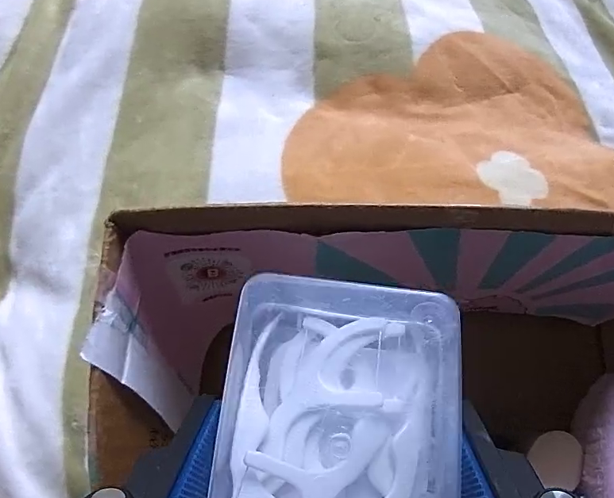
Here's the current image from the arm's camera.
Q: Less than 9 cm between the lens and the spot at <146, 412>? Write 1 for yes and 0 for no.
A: 0
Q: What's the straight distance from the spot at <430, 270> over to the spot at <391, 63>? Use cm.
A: 22.6 cm
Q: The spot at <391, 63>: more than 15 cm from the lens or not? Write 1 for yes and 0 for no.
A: 1
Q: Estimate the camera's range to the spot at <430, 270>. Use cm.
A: 19.1 cm
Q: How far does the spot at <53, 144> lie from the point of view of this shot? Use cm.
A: 30.7 cm
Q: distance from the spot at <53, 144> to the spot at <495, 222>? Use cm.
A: 29.0 cm
